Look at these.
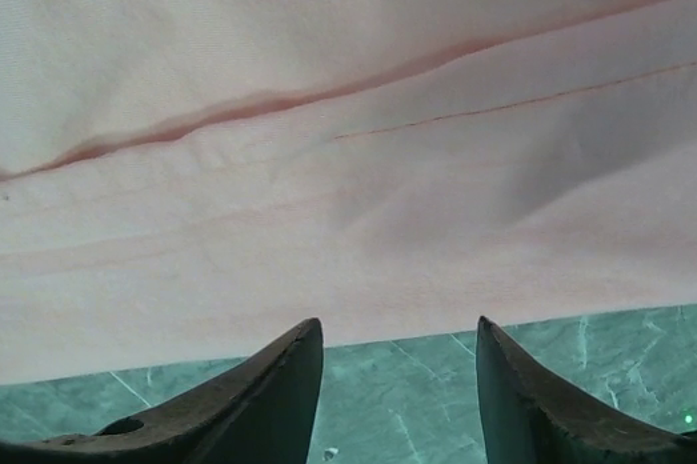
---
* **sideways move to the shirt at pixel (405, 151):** Right: 2 millimeters
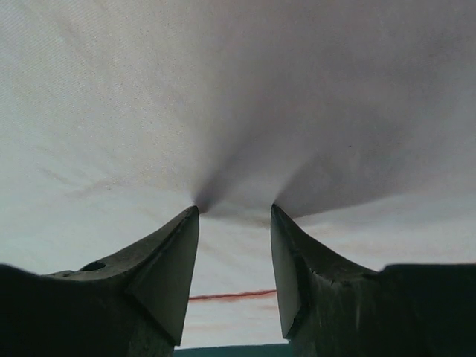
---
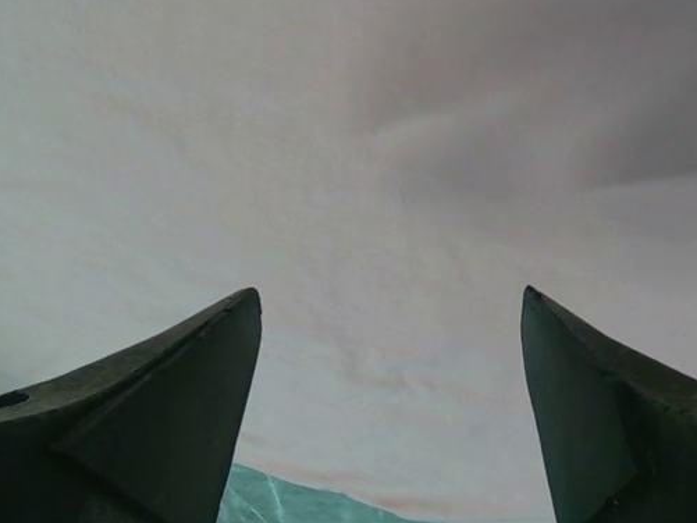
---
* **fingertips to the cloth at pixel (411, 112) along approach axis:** 58 millimeters
